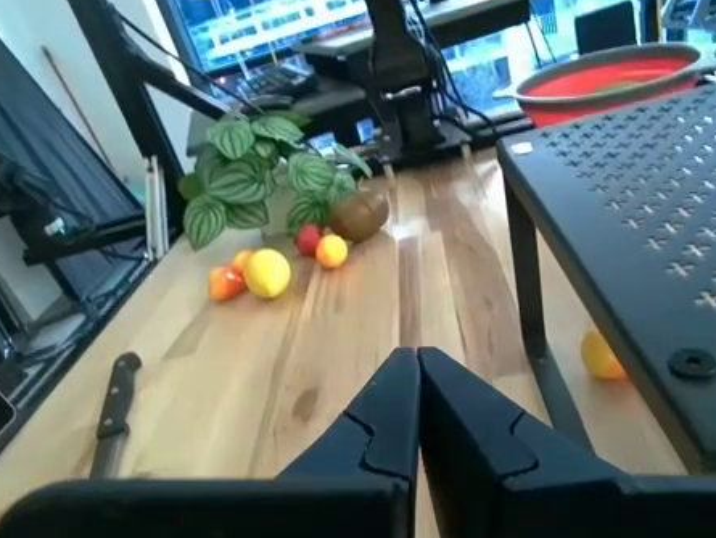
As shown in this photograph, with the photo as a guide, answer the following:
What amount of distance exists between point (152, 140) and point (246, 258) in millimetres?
324

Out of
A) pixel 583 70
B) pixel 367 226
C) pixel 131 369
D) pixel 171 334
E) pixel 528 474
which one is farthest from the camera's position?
pixel 583 70

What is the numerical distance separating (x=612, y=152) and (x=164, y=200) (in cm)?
65.7

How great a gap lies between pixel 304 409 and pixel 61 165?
315.3cm

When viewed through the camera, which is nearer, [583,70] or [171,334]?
[171,334]

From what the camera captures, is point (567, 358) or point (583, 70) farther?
point (583, 70)

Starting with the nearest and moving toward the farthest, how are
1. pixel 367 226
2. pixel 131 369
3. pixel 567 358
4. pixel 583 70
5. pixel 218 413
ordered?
pixel 567 358
pixel 218 413
pixel 131 369
pixel 367 226
pixel 583 70

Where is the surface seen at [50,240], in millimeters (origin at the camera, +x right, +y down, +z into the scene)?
(-513, -47, 882)

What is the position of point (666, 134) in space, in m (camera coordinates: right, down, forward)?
(0.137, -0.060, 0.226)

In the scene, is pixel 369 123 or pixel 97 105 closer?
pixel 369 123

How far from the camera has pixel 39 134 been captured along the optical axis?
285.9 centimetres

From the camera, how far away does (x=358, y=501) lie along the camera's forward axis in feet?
0.11

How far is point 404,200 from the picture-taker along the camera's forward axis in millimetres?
629

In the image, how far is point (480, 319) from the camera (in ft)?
1.24

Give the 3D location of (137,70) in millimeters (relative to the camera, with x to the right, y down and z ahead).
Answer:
(-291, -263, 697)

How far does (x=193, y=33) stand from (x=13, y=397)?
3912mm

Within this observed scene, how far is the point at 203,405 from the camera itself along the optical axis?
385 mm

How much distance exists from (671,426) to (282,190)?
0.53m

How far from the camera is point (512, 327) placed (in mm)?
361

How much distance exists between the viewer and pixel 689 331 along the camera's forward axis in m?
0.12

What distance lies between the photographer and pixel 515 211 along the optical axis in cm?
29.4

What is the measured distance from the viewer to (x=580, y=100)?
513mm

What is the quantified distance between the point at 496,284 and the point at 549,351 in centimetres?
9.6
